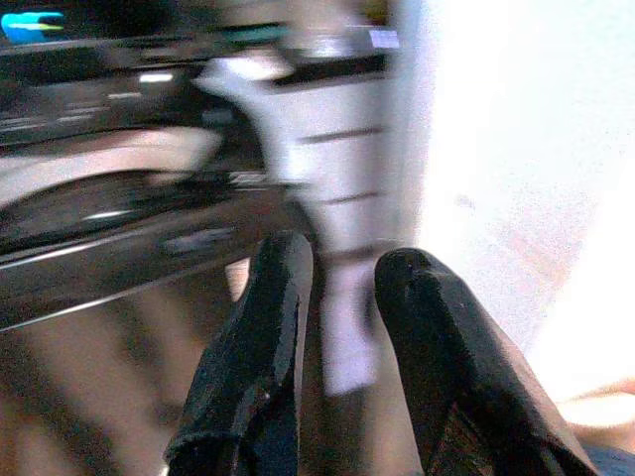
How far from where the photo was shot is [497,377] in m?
0.059

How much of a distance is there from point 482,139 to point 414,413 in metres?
0.203

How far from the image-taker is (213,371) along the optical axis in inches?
2.41

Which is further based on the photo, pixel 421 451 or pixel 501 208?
pixel 501 208

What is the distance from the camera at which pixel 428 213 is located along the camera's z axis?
0.305m

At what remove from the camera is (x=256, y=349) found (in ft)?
0.203

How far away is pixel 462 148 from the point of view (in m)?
0.254

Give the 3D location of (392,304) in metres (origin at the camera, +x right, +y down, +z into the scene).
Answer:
(0.016, 0.015, 0.084)

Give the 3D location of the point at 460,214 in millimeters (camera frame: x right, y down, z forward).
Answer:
(99, -13, 277)

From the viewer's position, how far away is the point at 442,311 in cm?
7.0

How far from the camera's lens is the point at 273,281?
0.076 meters

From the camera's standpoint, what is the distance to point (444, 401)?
0.208 feet

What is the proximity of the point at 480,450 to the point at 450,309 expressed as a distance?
22mm

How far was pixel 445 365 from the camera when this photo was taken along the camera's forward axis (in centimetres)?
6.3

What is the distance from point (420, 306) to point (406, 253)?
0.086 feet

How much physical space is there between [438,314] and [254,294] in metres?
0.033

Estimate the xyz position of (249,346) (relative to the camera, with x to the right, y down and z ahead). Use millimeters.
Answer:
(-10, 18, 62)

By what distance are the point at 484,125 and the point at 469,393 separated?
0.209 m

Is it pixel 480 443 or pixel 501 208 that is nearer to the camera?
pixel 480 443

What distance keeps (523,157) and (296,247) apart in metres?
0.175
